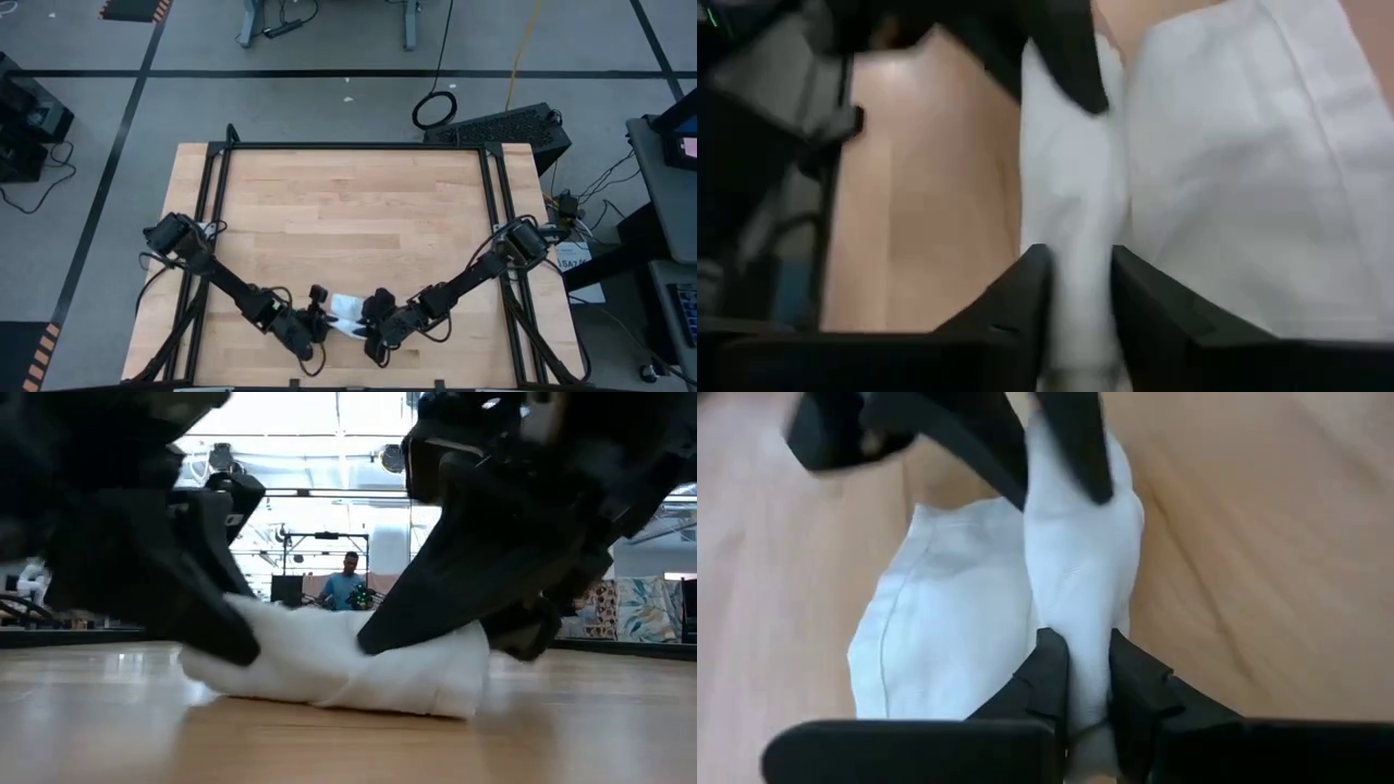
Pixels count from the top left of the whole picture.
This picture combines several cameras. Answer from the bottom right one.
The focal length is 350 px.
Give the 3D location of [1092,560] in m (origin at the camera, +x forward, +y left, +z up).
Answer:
(0.105, -0.013, 0.009)

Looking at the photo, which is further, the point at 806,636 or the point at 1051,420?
the point at 806,636

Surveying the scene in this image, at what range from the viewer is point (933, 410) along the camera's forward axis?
0.391 feet

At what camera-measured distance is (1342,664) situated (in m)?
0.096

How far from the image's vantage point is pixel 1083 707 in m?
0.084

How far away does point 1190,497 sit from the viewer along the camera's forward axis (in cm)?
13.1

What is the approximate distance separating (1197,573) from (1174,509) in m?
0.027

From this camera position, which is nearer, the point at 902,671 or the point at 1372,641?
the point at 1372,641

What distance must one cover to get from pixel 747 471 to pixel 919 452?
0.190m

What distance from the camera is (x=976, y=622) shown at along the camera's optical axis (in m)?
0.138

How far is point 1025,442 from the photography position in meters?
0.136

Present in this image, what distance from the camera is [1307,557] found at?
4.29 inches

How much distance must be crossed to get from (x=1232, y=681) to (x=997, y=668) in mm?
76

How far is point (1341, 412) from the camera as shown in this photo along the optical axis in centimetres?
12.3

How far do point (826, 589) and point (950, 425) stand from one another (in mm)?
125

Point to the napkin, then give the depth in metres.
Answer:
(938, 642), 0.142 metres

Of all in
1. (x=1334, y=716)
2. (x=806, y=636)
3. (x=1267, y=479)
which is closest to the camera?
(x=1334, y=716)

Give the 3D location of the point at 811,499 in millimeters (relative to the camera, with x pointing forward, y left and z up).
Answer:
(231, 157, 62)
